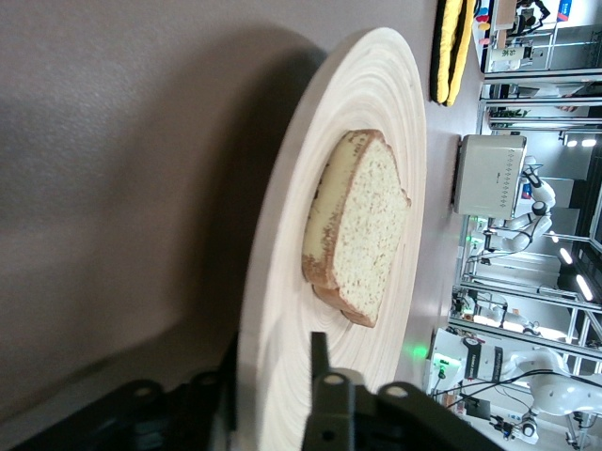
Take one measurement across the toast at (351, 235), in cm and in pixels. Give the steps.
True size ≈ 11.3 cm
Edge pixels: (331, 306), (381, 134)
Apparent size = √((381 − 331)² + (306 − 134)²) = 179 px
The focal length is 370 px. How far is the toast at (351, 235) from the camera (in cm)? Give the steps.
Distance = focal length × true size ÷ apparent size = 370 × 11.3 ÷ 179 = 23.4 cm
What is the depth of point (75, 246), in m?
0.11
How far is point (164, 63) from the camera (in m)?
0.13
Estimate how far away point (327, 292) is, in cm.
22.0
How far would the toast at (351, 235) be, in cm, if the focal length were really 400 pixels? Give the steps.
Distance = focal length × true size ÷ apparent size = 400 × 11.3 ÷ 179 = 25.3 cm
